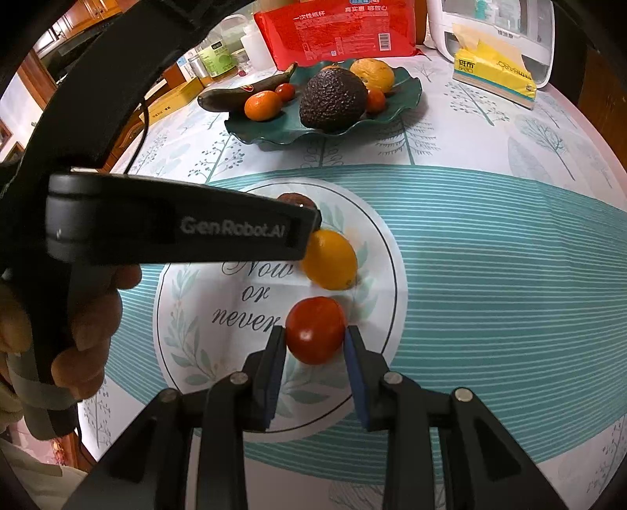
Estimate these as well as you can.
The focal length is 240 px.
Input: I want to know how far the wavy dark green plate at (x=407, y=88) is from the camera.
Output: About 20.2 cm from the camera.
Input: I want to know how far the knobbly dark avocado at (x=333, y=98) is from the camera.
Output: About 17.1 cm from the camera.
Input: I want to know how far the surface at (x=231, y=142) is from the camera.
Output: About 25.7 cm from the camera.
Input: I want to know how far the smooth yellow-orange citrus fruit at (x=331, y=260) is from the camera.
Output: About 12.8 cm from the camera.
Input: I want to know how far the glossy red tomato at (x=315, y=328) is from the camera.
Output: About 11.3 cm from the camera.
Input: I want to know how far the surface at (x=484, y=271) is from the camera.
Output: About 12.7 cm from the camera.
